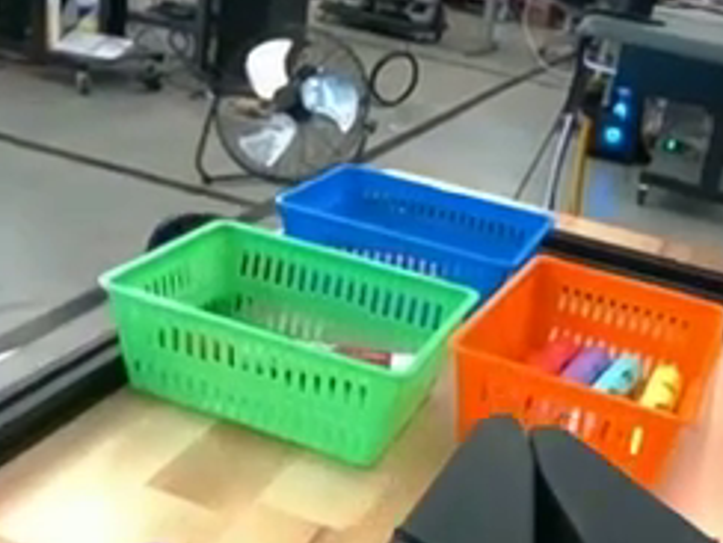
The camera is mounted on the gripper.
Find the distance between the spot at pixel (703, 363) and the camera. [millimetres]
About 460 millimetres
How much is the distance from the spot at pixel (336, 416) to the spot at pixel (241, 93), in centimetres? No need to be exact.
About 342 centimetres
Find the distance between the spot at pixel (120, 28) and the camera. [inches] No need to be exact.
About 165 inches
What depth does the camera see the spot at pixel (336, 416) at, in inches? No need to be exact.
About 16 inches
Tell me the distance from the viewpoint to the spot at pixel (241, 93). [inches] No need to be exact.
About 147 inches
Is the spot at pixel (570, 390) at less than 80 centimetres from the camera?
Yes
